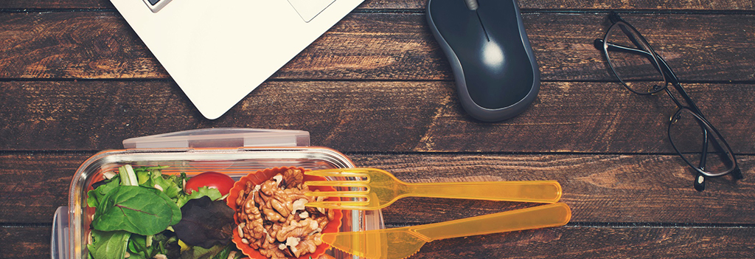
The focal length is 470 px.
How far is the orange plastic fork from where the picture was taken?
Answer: It's 30.1cm away.
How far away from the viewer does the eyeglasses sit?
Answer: 32.7cm.
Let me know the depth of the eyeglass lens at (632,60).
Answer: I'd estimate 32.8cm.
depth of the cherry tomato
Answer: The depth is 28.8cm.
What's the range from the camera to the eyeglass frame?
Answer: Approximately 32.3cm.
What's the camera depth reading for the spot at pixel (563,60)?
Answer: It's roughly 32.7cm from the lens.
